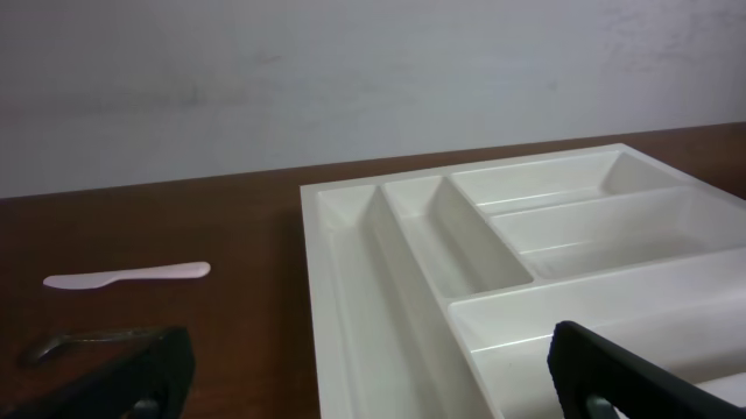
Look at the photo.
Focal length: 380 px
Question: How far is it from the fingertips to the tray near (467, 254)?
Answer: 30.2 centimetres

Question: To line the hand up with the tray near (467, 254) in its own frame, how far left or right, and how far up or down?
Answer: right 9.4 centimetres; down 13.6 centimetres

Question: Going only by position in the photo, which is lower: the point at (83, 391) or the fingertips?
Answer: the point at (83, 391)

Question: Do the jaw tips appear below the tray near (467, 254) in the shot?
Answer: yes

